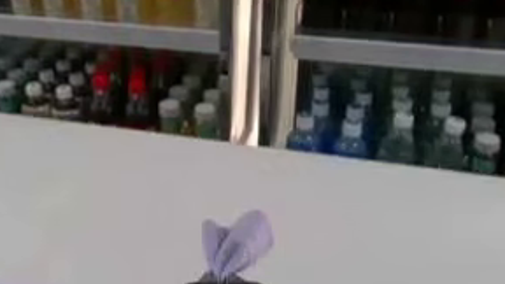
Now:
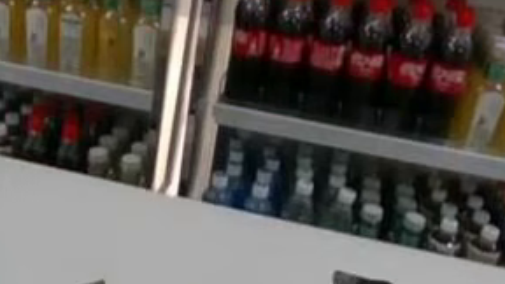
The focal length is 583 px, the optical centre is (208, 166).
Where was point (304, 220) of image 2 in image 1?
[405, 158]
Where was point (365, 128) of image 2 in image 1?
[473, 44]
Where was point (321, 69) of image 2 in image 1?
out of view
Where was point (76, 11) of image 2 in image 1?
out of view
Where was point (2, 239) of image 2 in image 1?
[44, 219]
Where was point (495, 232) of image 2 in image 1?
out of view
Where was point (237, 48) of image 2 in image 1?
out of view
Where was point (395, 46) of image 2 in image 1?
out of view
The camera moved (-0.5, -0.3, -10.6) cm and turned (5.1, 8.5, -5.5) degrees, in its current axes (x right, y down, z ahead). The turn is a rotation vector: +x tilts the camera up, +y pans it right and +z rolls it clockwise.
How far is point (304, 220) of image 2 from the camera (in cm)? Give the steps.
Same point in image 1: (405, 158)
Lens distortion: small
Without the rotation = (405, 158) rotated by (-5.1, -8.5, 5.5) degrees = (311, 224)
Parallax in x = 311 - 304 = 7 px, too small to triangulate
Depth by eye: about 112.8 cm
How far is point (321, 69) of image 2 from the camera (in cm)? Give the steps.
Same point in image 1: out of view, so can't triangulate
Depth by eye: about 104.0 cm
